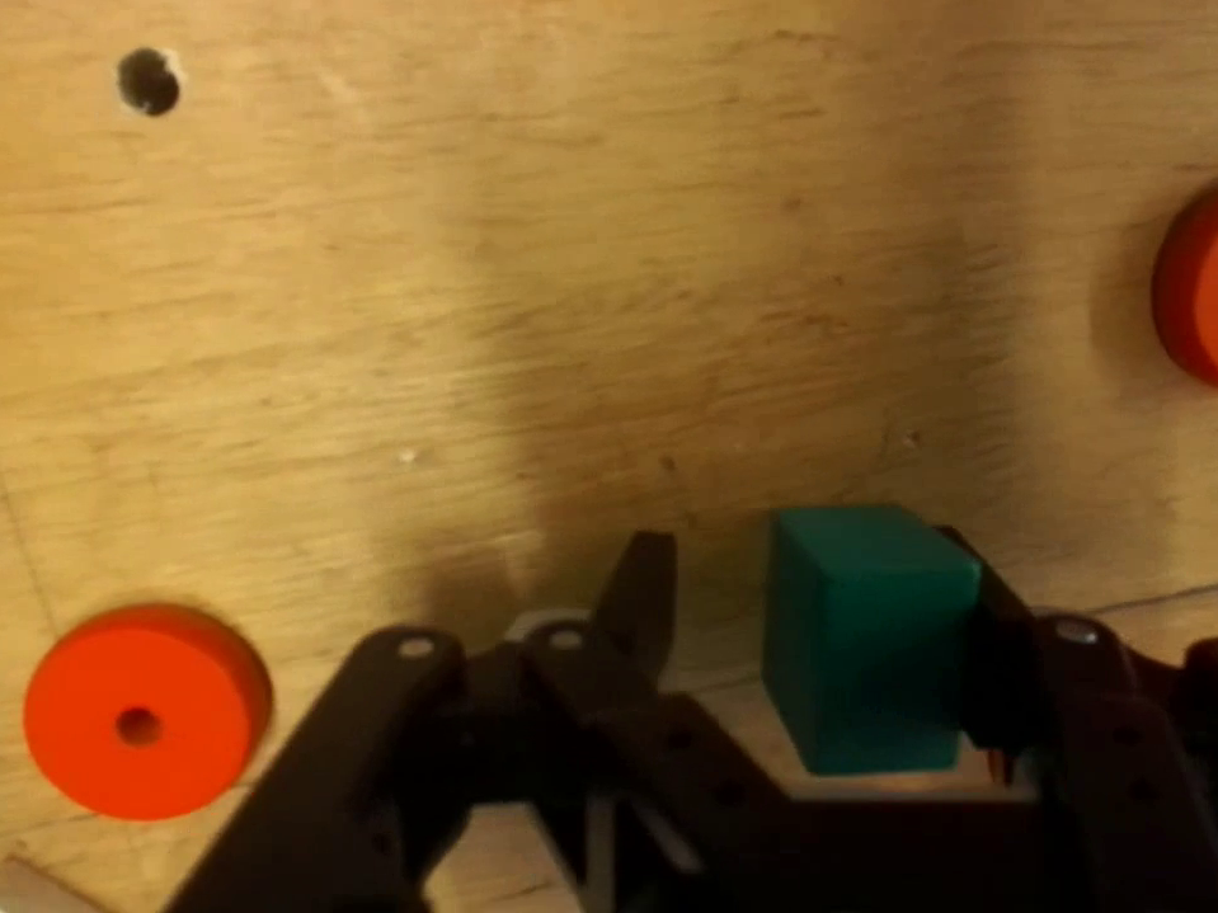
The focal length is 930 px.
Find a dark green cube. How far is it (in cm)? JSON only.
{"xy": [884, 646], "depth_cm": 13.8}
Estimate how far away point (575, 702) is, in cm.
11.3
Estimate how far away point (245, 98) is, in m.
0.14
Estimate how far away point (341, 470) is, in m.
0.16
